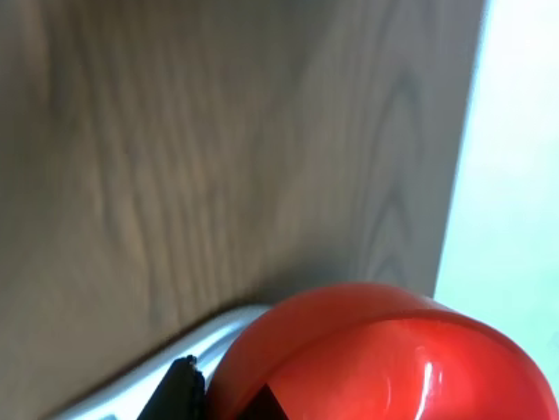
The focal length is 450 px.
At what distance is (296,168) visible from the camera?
1.099ft

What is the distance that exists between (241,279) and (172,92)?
6.47 inches

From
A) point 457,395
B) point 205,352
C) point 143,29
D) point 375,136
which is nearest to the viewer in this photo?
point 457,395

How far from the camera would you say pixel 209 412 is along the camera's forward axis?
0.076 m

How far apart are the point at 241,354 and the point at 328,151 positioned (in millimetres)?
278

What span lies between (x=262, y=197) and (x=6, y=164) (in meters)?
0.172

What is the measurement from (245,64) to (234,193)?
84 millimetres

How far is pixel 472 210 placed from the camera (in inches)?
20.05

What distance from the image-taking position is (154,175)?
10.09 inches

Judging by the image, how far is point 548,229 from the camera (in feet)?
1.481

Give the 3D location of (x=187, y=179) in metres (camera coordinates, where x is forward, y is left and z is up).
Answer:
(0.273, 0.057, 0.019)

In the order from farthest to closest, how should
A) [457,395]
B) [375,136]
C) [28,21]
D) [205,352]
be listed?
1. [375,136]
2. [205,352]
3. [28,21]
4. [457,395]

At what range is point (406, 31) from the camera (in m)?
0.344

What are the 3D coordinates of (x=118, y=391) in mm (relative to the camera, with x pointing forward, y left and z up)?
(296, 112, -126)

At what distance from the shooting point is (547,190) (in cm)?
43.3

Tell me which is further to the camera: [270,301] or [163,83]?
[270,301]

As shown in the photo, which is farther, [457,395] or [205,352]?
[205,352]

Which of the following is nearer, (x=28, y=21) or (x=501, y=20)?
(x=28, y=21)

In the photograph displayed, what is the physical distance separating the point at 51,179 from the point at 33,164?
1.2 centimetres

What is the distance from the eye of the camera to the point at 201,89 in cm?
25.2

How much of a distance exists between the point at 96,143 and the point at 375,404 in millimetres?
182

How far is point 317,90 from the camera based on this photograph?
1.025 feet

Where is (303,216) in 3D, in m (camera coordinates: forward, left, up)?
(0.366, -0.018, -0.006)
